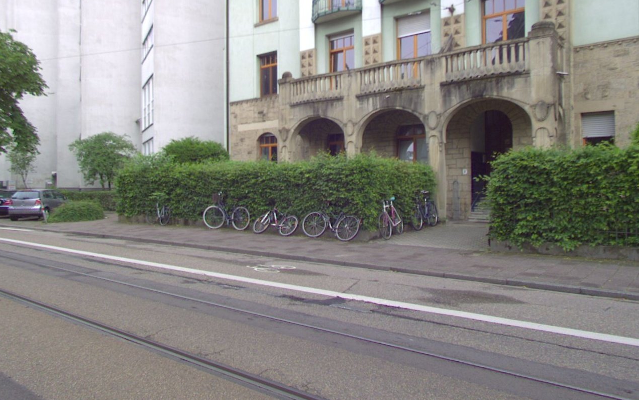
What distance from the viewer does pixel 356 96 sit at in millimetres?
17289

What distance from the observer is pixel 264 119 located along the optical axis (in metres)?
22.6

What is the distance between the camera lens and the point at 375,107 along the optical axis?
16.8m

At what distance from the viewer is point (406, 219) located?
14166 millimetres

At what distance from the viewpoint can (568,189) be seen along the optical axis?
9.91 metres

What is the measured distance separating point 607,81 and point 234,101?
15327 mm

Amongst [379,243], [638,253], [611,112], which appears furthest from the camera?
[611,112]

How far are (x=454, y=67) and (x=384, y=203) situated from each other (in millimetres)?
5039

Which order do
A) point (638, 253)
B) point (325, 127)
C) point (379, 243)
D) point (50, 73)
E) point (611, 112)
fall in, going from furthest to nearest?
point (50, 73) → point (325, 127) → point (611, 112) → point (379, 243) → point (638, 253)

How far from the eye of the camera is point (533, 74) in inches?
549

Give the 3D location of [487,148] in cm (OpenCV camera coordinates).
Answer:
(586, -179, 1801)

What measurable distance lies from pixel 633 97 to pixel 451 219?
19.8 ft

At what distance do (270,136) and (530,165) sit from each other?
14.3 m

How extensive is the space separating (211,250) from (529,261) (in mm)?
6916

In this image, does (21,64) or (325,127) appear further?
(21,64)

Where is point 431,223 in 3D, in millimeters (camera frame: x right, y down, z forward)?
(3248, 658, 15021)

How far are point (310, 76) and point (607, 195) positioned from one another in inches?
520

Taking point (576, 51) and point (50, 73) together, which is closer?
point (576, 51)

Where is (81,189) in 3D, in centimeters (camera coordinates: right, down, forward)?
(-1619, -63, 3298)

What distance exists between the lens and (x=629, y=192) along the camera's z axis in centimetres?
932

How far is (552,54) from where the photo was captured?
13.7 m

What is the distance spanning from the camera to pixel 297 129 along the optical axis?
19.2m
